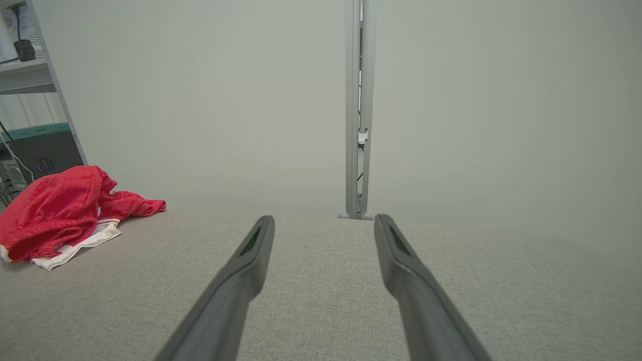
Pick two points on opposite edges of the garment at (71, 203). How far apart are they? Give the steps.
True size: about 12.1 cm
Edge pixels: (59, 173), (86, 238)
Apparent size = sqrt((86 - 59)^2 + (238 - 173)^2) = 70 px
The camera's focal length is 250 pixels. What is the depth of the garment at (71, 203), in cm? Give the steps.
Depth = focal length * true size / apparent size = 250 * 12.1 / 70 = 43.2 cm
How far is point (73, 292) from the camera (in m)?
0.298
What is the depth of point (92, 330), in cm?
24.8
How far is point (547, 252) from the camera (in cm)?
36.0
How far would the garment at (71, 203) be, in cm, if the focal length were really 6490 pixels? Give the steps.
Depth = focal length * true size / apparent size = 6490 * 12.1 / 70 = 1121.8 cm
